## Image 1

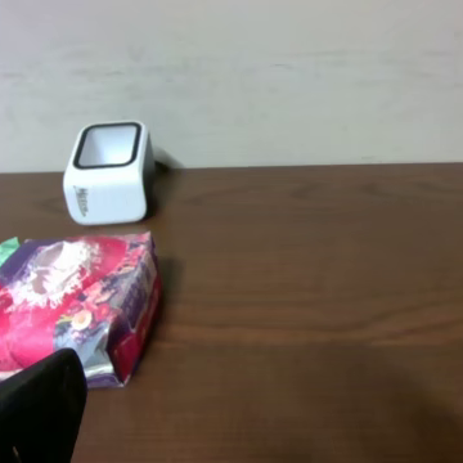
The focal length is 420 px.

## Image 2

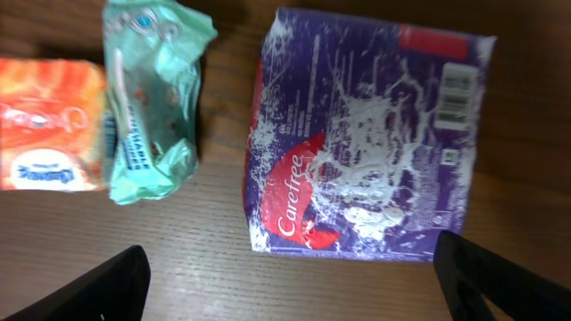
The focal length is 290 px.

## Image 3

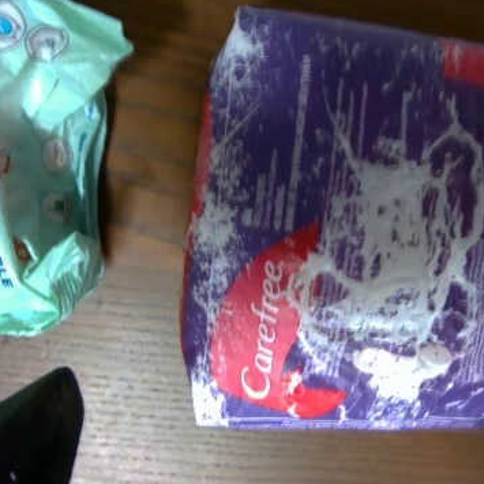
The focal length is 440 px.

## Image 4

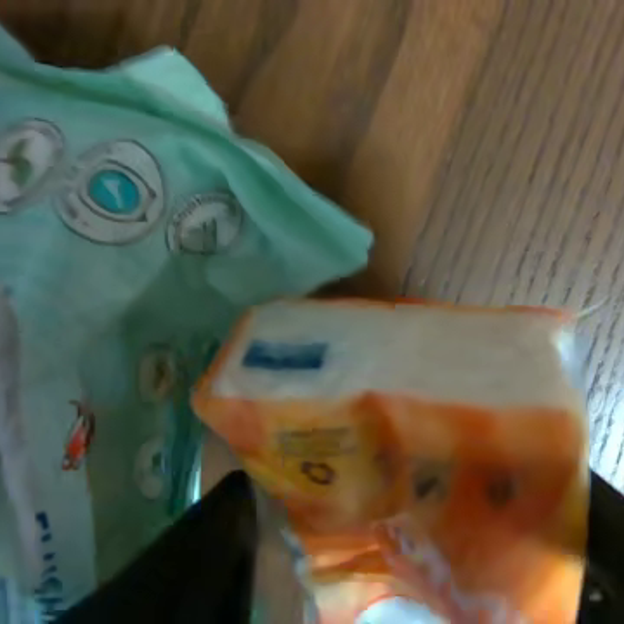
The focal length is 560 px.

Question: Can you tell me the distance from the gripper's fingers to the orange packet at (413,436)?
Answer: 1 inch.

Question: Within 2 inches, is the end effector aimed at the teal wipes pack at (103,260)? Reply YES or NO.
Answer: NO.

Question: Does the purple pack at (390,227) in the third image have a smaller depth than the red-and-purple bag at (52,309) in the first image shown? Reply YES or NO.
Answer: YES.

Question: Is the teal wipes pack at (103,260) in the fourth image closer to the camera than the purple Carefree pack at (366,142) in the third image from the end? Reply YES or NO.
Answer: YES.

